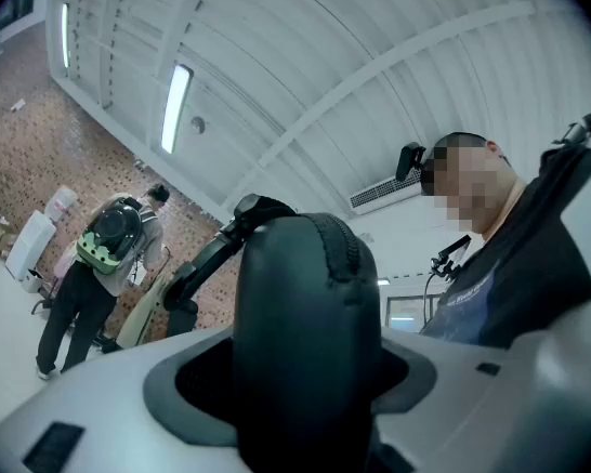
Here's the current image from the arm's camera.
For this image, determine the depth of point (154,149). 2.11 meters
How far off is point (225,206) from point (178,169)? 1.09 meters
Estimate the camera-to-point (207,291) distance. 2.34 meters
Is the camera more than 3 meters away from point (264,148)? No
